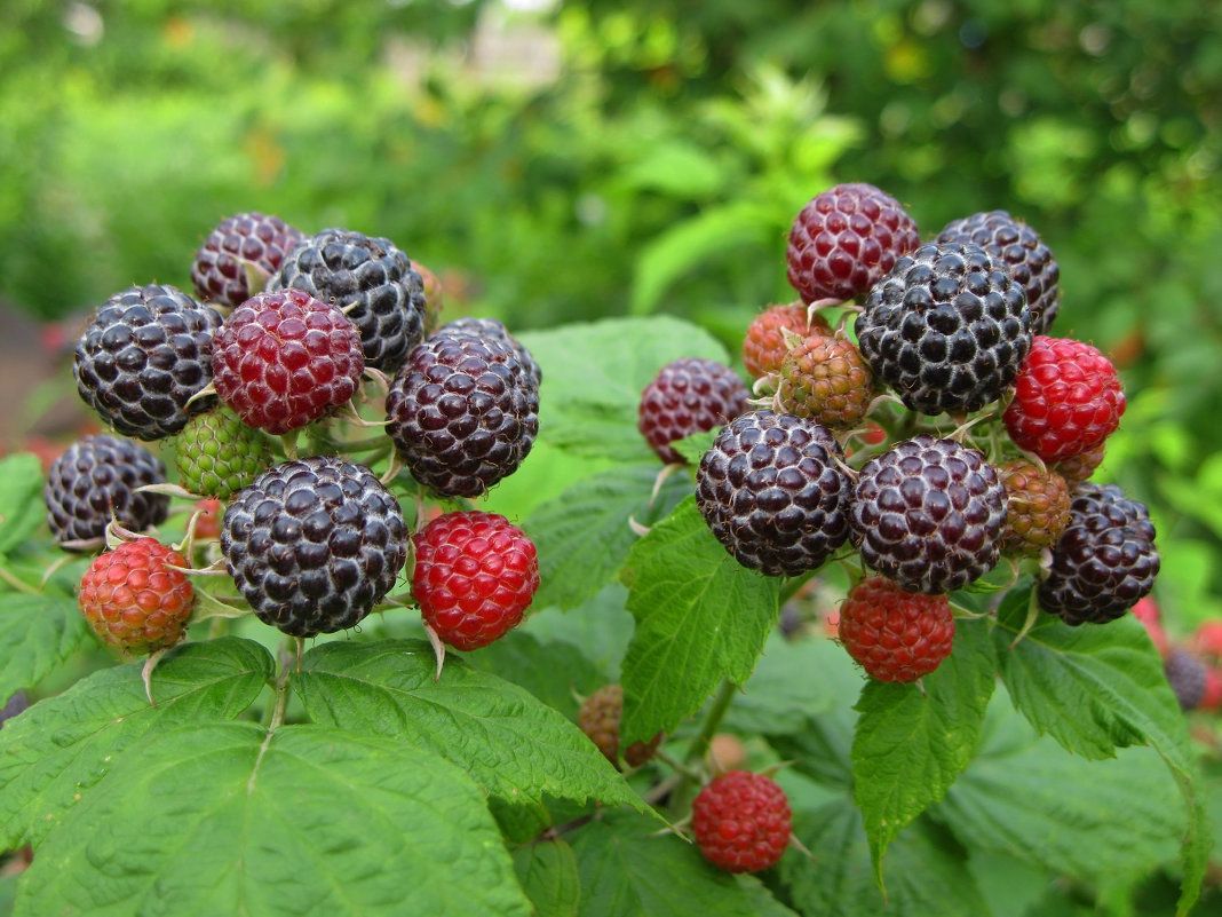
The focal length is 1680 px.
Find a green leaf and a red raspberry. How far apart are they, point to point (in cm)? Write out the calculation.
Green leaf: at (457, 719), depth ~ 13.6 cm
Red raspberry: at (286, 361), depth ~ 13.7 cm
Difference across the image ~ 3.2 cm
Depth difference = 13.7 - 13.6 = 0.1 cm
Straight-line distance = sqrt(difference across the image**2 + depth difference**2) = sqrt(3.2**2 + 0.1**2) = 3.2 cm
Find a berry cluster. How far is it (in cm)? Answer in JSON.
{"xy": [915, 429], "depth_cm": 15.1}
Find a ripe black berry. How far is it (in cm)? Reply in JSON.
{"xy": [315, 544], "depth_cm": 13.5}
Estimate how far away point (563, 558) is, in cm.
16.6
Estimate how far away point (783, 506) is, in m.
0.138
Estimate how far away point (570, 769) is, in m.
0.134
